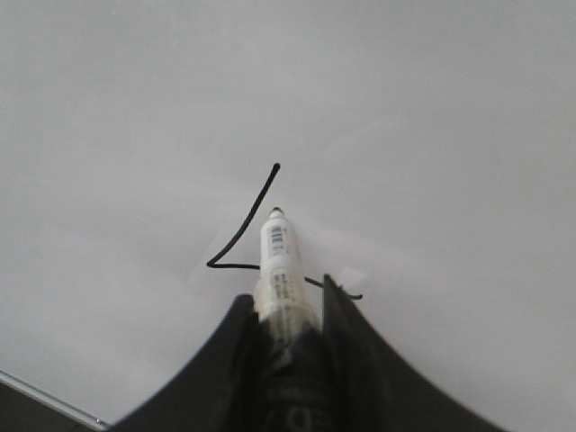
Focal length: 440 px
1. If I'm looking through this camera, how far away is point [291, 37]?
[A] 3.5 cm [B] 11.1 cm [C] 19.8 cm [D] 6.2 cm
[C] 19.8 cm
2. How far back from the lens is point [569, 61]?
[A] 8.7 cm [B] 4.6 cm [C] 16.4 cm
[C] 16.4 cm
3. Please verify whether the lens is less than 70 cm from point [108, 350].
[A] Yes [B] No
[A] Yes
4. Which sits further from the lens, point [401, 346] or point [328, 140]?
[A] point [401, 346] [B] point [328, 140]
[A] point [401, 346]
5. Is the camera closer to point [77, 146] than to point [519, 211]?
[A] Yes [B] No
[B] No
6. In the actual world, point [328, 140] is how far from point [291, 37]?
[A] 5.0 cm [B] 9.6 cm
[A] 5.0 cm
